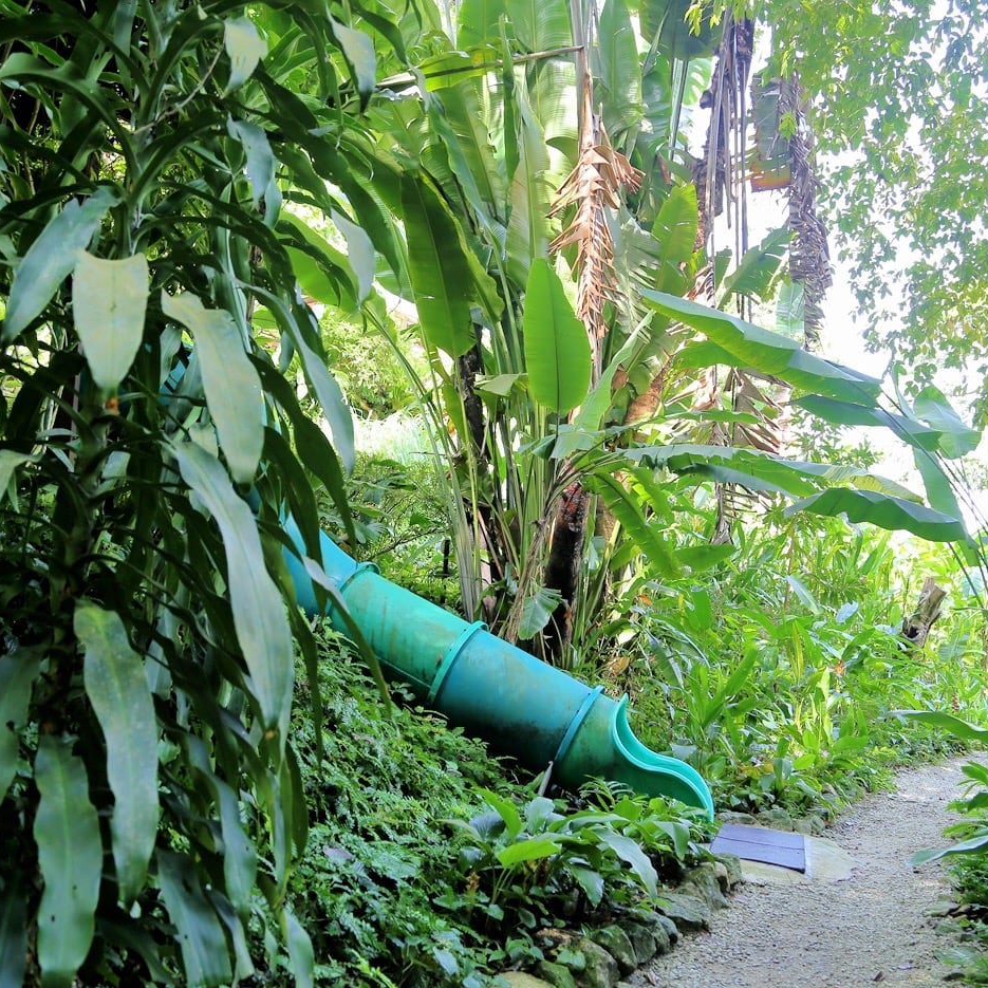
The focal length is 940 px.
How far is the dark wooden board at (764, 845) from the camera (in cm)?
366.2
